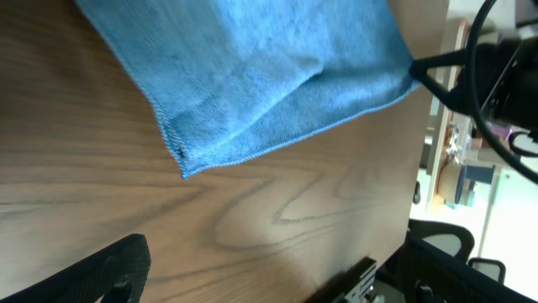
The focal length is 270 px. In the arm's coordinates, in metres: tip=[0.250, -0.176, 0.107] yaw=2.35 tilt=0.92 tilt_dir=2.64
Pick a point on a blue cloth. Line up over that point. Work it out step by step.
Blue cloth: at (256, 71)
Spot straight below the gripper: (117, 177)
Offset right in the image ~ 0.107 m
Offset up in the image ~ 0.067 m
Image right, in the arm's axes = (cos(yaw), sin(yaw)) = (cos(2.35), sin(2.35)) = (-0.703, 0.711)
Image up, in the arm's axes = (-sin(yaw), cos(yaw)) = (-0.711, -0.703)
Move = offset right * image right + offset up * image up = 0.107 * (-0.703, 0.711) + 0.067 * (-0.711, -0.703) = (-0.123, 0.029) m
New position = tip + move = (0.250, -0.176) + (-0.123, 0.029) = (0.127, -0.147) m
Length of the move = sqrt((-0.123)**2 + 0.029**2) = 0.126 m
Already lined up (within 0.02 m)? 0.126 >= 0.02, so no
